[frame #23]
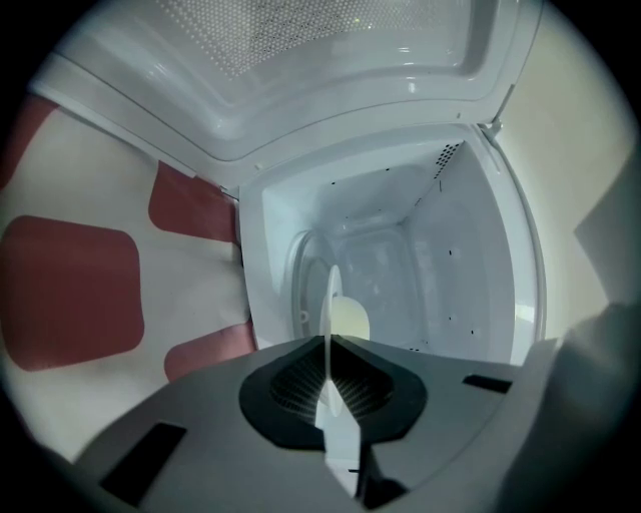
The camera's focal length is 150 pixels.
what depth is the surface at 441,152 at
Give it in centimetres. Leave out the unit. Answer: 9.1
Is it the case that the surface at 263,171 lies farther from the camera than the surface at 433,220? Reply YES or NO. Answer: NO
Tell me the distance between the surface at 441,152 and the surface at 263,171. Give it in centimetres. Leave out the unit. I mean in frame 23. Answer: 14.8
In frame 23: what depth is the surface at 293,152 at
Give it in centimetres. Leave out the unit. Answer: 9.2
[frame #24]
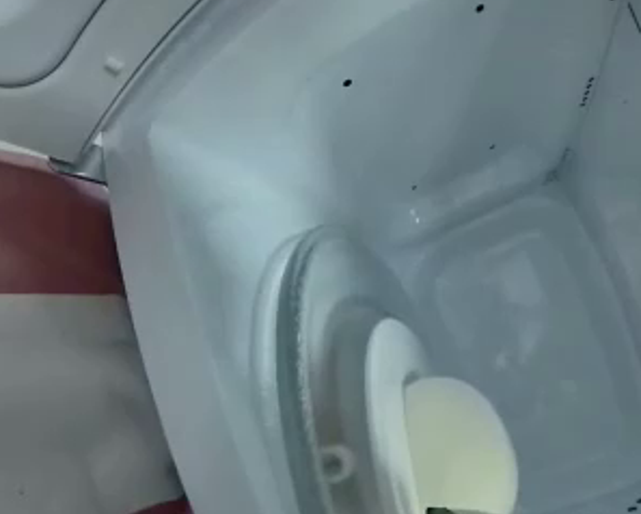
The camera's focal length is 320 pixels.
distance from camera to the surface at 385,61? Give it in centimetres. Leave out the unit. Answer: 12.6
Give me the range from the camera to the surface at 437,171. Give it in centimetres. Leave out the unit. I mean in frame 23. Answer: 11.9
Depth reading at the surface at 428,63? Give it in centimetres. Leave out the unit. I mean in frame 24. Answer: 13.7
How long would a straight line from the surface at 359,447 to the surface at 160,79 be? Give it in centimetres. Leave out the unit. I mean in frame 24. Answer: 12.6
